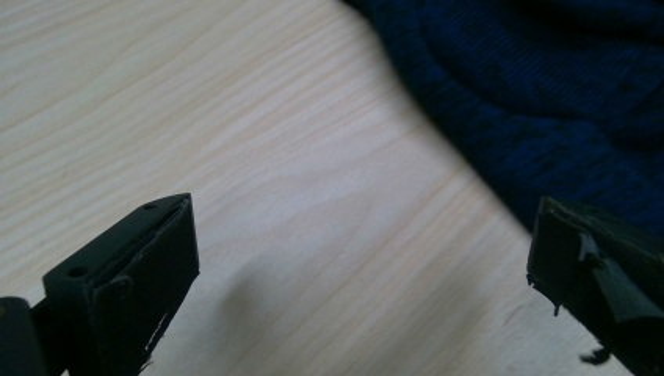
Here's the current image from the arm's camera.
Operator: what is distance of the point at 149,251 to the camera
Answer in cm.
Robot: about 6.7 centimeters
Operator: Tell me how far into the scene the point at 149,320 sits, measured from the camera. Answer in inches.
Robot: about 2.7 inches
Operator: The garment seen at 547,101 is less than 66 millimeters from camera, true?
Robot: no
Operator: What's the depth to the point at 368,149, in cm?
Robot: about 13.7 centimeters
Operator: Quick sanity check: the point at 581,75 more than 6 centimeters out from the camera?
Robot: yes
